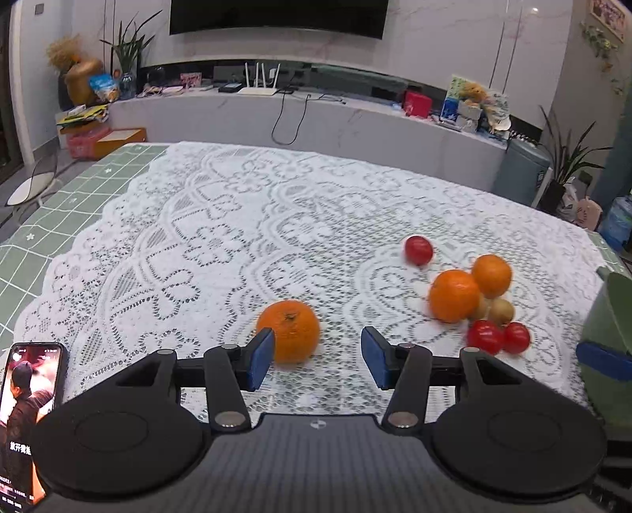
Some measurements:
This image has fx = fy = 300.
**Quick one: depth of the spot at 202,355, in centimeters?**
Approximately 20 centimeters.

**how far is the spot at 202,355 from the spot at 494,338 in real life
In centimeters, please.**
About 23 centimeters.

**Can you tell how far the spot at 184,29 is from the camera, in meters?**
Approximately 1.17 meters.

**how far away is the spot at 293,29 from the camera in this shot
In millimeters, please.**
The spot at 293,29 sits about 1238 millimeters away.

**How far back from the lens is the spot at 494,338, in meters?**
Approximately 0.21 meters.

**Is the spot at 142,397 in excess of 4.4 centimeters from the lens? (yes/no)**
yes

